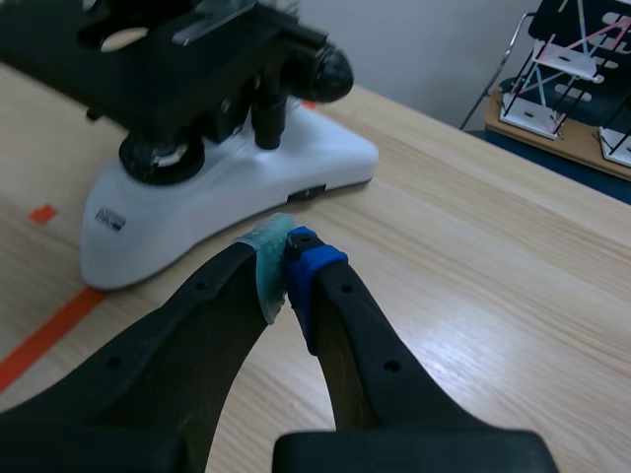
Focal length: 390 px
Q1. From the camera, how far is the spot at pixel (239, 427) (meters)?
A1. Its depth is about 0.273 meters.

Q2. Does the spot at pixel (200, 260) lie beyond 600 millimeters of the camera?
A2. No.

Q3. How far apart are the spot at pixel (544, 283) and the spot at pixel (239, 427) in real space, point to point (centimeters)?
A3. roughly 32.4 centimeters

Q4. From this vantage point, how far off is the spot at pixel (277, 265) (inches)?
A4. Roughly 4.7 inches from the viewpoint.

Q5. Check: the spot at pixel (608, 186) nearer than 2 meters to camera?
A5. Yes.

